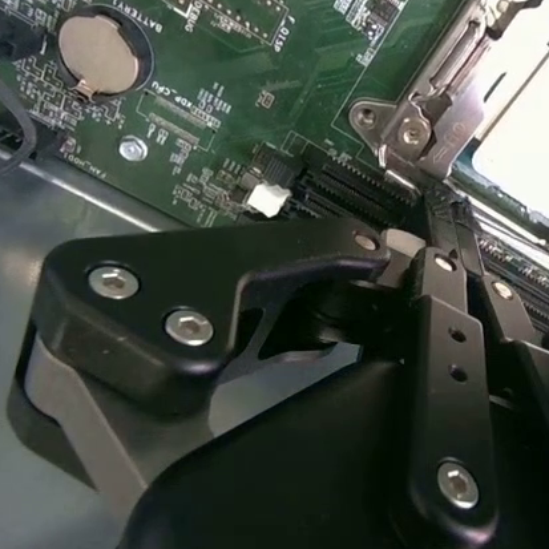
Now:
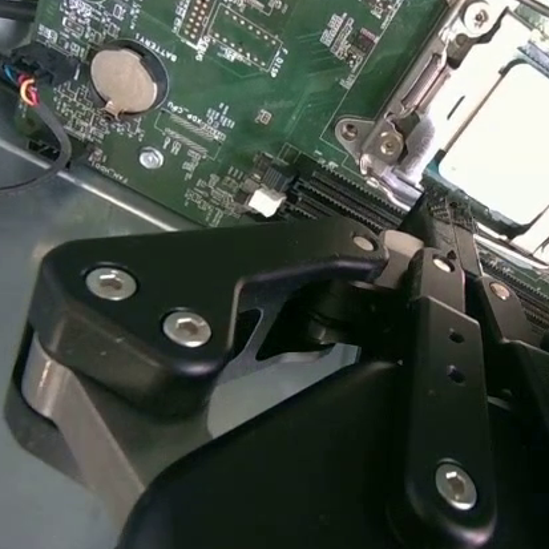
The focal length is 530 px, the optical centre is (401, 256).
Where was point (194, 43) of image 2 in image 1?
[183, 9]
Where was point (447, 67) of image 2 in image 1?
[486, 37]
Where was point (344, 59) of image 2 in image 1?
[362, 29]
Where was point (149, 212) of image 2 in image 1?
[131, 211]
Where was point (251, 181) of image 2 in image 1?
[250, 176]
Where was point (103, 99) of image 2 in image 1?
[74, 76]
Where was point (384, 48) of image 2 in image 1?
[410, 16]
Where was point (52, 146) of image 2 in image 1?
[14, 134]
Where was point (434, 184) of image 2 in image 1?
[464, 179]
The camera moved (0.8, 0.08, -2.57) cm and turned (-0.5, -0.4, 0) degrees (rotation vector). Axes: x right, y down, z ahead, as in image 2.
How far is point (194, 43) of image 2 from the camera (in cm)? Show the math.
In image 1: (183, 9)
Lens distortion: small
Without the rotation = (183, 9) rotated by (0.5, 0.4, 0) degrees = (186, 4)
Parallax in y = 4 - 43 = -39 px
Pixels from centre = 4 - 256 = -252 px
Depth = (focal length * move down - pixels from centre * move ahead) / parallax = (530 * 0.08 - (-252) * (-2.57)) / (-39) = (42.4 - 647.64) / (-39) = -605.24 / (-39) = 15.5 cm
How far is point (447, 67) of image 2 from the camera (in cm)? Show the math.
In image 1: (486, 37)
Lens distortion: small
Without the rotation = (486, 37) rotated by (0.5, 0.4, 0) degrees = (490, 31)
Parallax in x = 490 - 447 = 43 px
Pixels from centre = 490 - 401 = 89 px
Depth = (focal length * move right - pixels from centre * move ahead) / parallax = (530 * 0.8 - 89 * (-2.57)) / 43 = (424 - (-228.73)) / 43 = 652.73 / 43 = 15.2 cm
